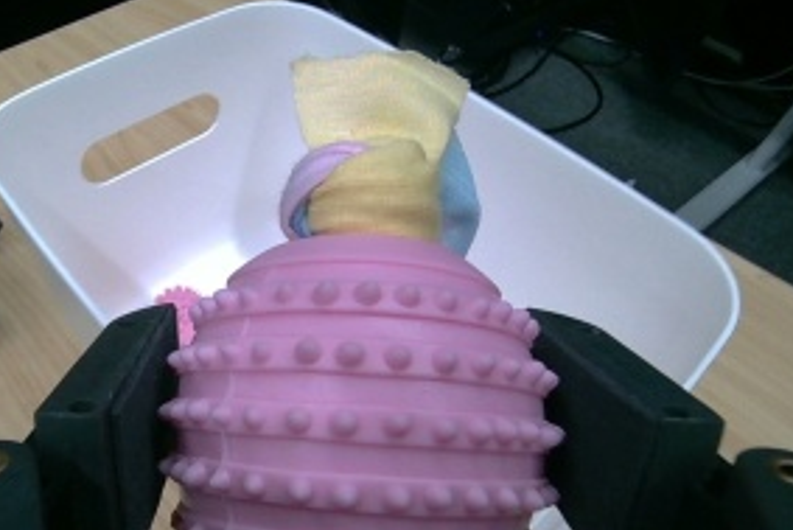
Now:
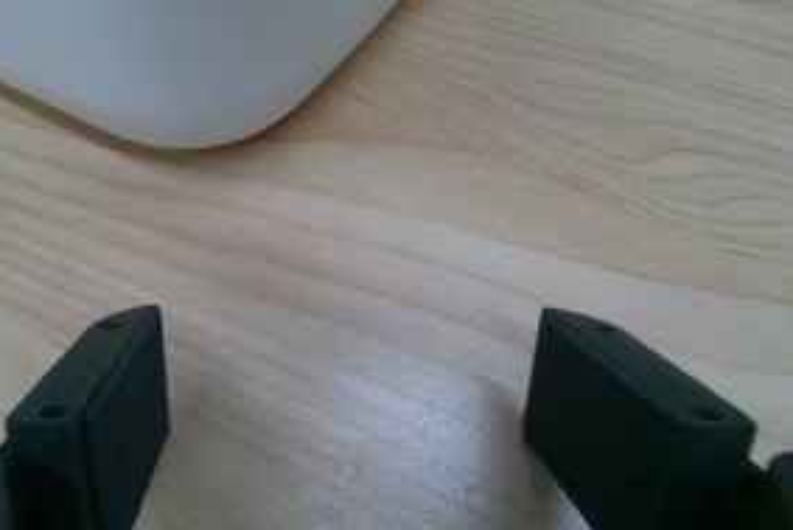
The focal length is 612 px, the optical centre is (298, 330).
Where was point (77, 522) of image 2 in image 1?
on the gripper
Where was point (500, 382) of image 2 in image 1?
out of view
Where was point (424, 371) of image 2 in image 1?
out of view
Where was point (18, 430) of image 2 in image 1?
on the gripper
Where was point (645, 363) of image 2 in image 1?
on the gripper
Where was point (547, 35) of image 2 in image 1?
out of view
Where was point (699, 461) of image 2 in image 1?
on the gripper
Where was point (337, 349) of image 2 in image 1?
out of view
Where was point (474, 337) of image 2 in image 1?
out of view
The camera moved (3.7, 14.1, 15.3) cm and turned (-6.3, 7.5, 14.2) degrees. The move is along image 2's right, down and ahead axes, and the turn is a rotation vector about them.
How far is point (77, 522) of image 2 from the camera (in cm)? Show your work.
In image 1: it moves with the camera, so can't triangulate
Estimated depth ≈ 6.5 cm
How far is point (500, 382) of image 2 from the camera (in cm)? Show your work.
In image 1: out of view, so can't triangulate
Estimated depth ≈ 11.0 cm
